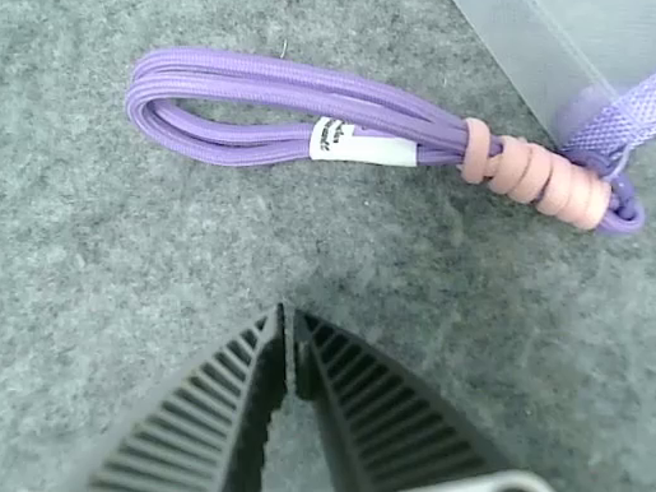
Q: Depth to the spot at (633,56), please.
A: 172 mm
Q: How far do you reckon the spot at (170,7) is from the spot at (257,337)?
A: 115 mm
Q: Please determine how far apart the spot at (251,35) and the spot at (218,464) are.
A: 134 mm
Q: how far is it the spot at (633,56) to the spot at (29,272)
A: 186 mm
